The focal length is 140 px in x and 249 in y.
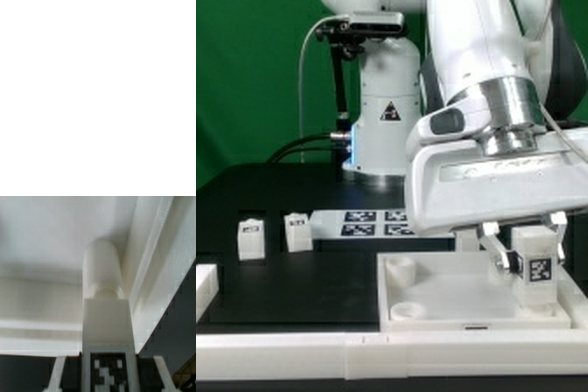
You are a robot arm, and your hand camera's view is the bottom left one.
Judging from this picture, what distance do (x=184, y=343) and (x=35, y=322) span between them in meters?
0.218

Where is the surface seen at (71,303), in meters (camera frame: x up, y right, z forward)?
(-0.006, -0.027, 0.133)

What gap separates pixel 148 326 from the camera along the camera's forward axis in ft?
0.415

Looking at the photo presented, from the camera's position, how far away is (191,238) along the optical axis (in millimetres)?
82

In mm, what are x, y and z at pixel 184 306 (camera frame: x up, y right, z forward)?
(-10, 106, 173)

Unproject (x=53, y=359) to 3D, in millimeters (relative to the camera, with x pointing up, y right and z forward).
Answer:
(-59, -73, 217)

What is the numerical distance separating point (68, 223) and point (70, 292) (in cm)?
4.3

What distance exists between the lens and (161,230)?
0.088m

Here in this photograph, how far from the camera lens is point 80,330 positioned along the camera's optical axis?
133mm

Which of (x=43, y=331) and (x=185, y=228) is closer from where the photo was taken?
(x=185, y=228)

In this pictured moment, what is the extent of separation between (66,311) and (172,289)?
3.53 inches

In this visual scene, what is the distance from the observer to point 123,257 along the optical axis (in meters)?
0.125

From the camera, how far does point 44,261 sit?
122mm

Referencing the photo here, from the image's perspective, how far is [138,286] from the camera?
0.112 m

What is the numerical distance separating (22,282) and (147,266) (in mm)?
110

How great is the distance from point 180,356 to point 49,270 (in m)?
0.235

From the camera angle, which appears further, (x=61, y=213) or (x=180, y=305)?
(x=180, y=305)

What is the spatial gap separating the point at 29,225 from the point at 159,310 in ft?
0.358

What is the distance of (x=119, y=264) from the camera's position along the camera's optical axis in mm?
117

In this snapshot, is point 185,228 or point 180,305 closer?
point 185,228

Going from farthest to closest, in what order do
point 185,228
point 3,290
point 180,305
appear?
point 180,305, point 3,290, point 185,228

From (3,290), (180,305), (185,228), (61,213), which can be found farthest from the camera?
(180,305)

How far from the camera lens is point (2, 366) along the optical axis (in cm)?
21.7
